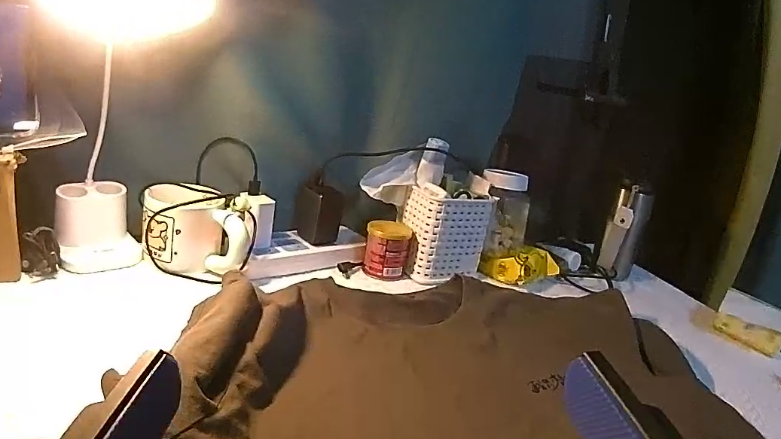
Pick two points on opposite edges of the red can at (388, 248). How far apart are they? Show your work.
Physical size ≈ 7.3 cm
Opposite edges: (385, 278), (391, 220)
Size in pixels = √((391 - 385)² + (278 - 220)²) = 58 px
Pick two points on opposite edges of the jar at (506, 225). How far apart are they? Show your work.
Physical size ≈ 11.7 cm
Opposite edges: (506, 171), (506, 256)
Size in pixels = 256 - 171 = 85 px
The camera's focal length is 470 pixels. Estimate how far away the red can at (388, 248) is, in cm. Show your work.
Depth = focal length · physical size / size in pixels = 470 · 7.3 / 58 = 59.2 cm
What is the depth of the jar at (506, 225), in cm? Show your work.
Depth = focal length · physical size / size in pixels = 470 · 11.7 / 85 = 64.7 cm
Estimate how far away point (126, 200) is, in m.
0.51
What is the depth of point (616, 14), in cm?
73.5
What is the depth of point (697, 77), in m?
0.98
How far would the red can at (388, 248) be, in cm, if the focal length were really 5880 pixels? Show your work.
Depth = focal length · physical size / size in pixels = 5880 · 7.3 / 58 = 740.1 cm
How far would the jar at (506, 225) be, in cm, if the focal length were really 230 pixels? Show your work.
Depth = focal length · physical size / size in pixels = 230 · 11.7 / 85 = 31.7 cm
